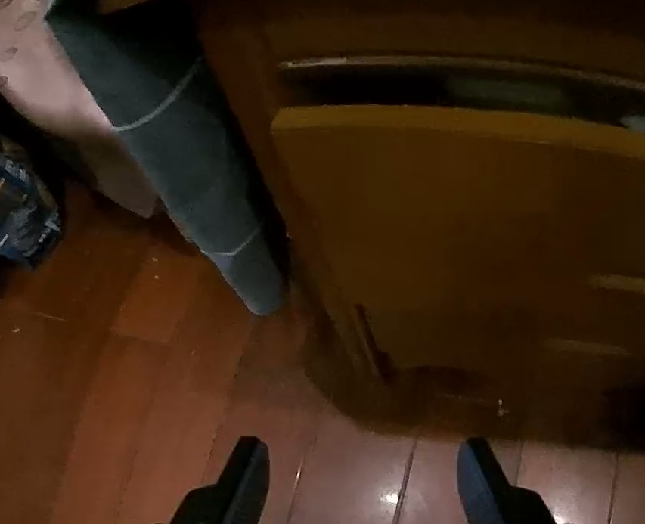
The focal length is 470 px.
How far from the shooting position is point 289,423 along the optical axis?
49.6 centimetres

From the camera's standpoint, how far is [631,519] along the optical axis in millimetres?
343

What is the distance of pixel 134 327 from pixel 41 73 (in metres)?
0.37

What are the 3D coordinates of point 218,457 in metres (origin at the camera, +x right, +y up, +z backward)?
(-0.123, -0.219, -0.492)

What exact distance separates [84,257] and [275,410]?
0.45 m

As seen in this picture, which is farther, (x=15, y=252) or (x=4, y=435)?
(x=15, y=252)

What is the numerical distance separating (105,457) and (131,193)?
35.0 cm

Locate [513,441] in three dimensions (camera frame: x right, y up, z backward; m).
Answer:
(0.195, -0.182, -0.425)

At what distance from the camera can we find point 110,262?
696mm

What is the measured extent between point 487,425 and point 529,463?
0.201ft

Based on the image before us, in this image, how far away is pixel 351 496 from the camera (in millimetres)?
438

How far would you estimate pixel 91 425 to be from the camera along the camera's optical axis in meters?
0.55

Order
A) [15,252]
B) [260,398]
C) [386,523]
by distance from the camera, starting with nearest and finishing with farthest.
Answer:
[386,523] → [260,398] → [15,252]

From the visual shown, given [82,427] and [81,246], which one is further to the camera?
[81,246]

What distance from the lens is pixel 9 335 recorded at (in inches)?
26.69

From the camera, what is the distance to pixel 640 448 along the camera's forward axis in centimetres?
37.9

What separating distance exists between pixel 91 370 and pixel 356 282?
0.49 meters

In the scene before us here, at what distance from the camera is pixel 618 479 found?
37.0 centimetres

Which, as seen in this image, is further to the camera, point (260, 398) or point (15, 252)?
point (15, 252)

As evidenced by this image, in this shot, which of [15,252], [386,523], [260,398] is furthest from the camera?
[15,252]

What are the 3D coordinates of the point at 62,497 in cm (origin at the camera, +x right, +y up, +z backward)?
(-36.3, -30.3, -50.2)

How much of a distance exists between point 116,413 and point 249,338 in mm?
211

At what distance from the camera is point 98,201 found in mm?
787
